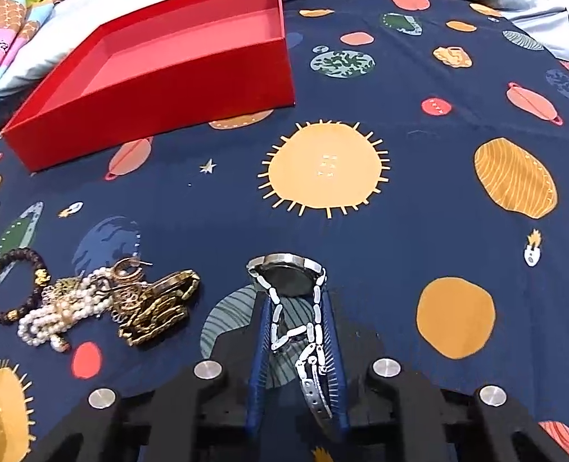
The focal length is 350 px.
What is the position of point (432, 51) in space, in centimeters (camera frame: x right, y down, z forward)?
(12.6, -15.3, 25.1)

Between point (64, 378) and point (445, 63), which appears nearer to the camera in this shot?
point (64, 378)

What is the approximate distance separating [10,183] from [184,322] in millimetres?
256

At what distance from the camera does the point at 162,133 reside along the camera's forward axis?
0.236 metres

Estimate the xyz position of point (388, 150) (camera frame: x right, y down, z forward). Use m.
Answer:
(0.059, -0.045, 0.186)

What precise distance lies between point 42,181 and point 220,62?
181 millimetres

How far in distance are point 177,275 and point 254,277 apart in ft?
0.120

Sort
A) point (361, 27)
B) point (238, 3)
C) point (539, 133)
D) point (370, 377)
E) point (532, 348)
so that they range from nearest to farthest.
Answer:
1. point (370, 377)
2. point (532, 348)
3. point (539, 133)
4. point (361, 27)
5. point (238, 3)

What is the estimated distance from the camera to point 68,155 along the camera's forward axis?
0.788 feet

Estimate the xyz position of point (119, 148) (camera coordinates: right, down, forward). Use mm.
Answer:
(-126, -61, 238)

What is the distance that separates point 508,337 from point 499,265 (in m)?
0.035

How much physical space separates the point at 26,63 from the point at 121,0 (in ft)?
0.666

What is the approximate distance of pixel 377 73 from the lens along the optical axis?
0.236 metres

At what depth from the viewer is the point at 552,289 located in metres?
0.121

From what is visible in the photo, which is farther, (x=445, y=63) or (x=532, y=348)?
(x=445, y=63)

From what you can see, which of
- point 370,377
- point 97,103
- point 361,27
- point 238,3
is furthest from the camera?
point 238,3

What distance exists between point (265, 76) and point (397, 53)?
12.8 cm

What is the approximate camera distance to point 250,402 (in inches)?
2.70

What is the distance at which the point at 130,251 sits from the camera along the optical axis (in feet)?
0.582

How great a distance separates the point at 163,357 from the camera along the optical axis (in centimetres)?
13.9

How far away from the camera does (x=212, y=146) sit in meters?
0.216

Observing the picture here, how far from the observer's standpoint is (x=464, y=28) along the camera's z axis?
0.922 feet

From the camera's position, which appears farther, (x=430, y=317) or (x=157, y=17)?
(x=157, y=17)
